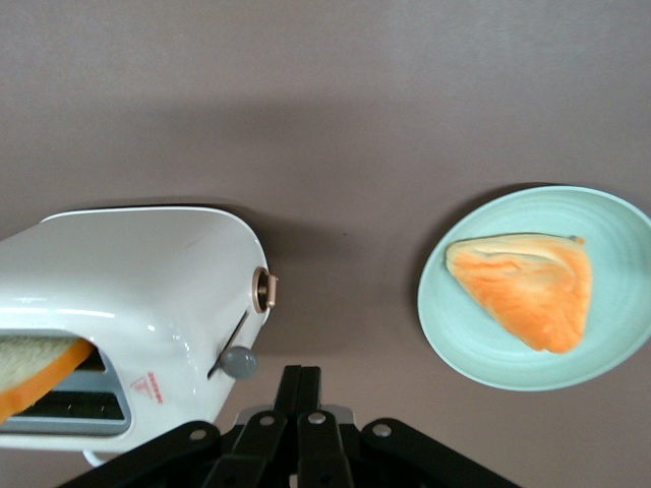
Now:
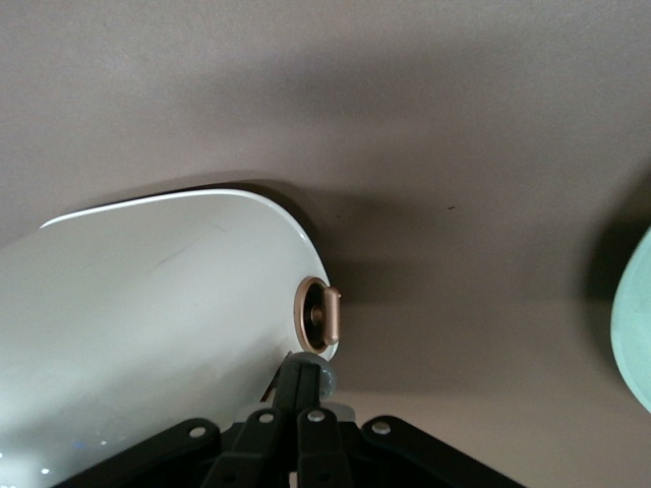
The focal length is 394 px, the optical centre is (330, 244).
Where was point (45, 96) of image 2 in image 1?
[77, 125]
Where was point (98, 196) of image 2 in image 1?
[98, 199]
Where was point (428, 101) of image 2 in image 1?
[337, 175]
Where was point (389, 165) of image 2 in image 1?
[312, 206]
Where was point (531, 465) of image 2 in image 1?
[380, 404]
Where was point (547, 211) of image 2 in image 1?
[393, 241]
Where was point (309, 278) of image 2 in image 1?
[260, 267]
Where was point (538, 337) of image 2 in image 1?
[386, 314]
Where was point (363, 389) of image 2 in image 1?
[277, 353]
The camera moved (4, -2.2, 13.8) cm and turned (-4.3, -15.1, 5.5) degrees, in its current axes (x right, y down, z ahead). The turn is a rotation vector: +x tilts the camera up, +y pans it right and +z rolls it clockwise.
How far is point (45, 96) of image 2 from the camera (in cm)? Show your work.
In image 1: (77, 125)
Lens distortion: small
With the camera's turn undone = (77, 125) rotated by (4.3, 15.1, -5.5) degrees = (191, 127)
Parallax in x = 191 - 45 = 146 px
Pixels from centre = 191 - 330 = -139 px
Depth = (focal length × move right - pixels from centre × move ahead) / parallax = (394 × 4 - (-139) × 13.8) / 146 = (1576 - (-1918.2)) / 146 = 3494.2 / 146 = 23.9 cm
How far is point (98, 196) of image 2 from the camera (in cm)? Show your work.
In image 1: (98, 199)
Lens distortion: small
With the camera's turn undone = (98, 199) rotated by (4.3, 15.1, -5.5) degrees = (216, 191)
Parallax in x = 216 - 98 = 118 px
Pixels from centre = 216 - 330 = -114 px
Depth = (focal length × move right - pixels from centre × move ahead) / parallax = (394 × 4 - (-114) × 13.8) / 118 = (1576 - (-1573.2)) / 118 = 3149.2 / 118 = 26.7 cm
